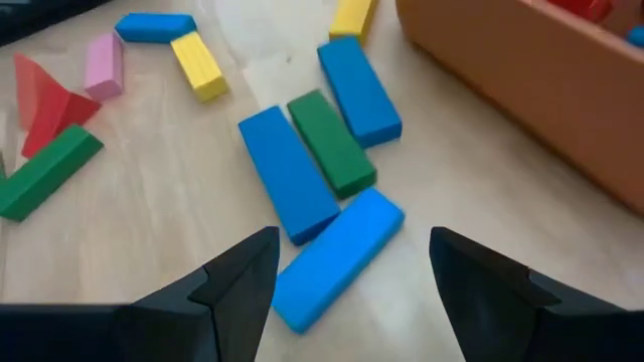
> To keep the pink block seen at (x=104, y=66) from colliding with the long blue block seen at (x=369, y=114), which sideways direction in the image should it not be moved, left or right?
right
> Sliding the pink block seen at (x=104, y=66) straight sideways in the image until it meets the green block seen at (x=347, y=167), which direction would it travel: right or left?
right
> Suppose a cable pulls the green block seen at (x=347, y=167) and the pink block seen at (x=104, y=66) toward the lens at the same speed. Does the green block seen at (x=347, y=167) arrive first?
yes
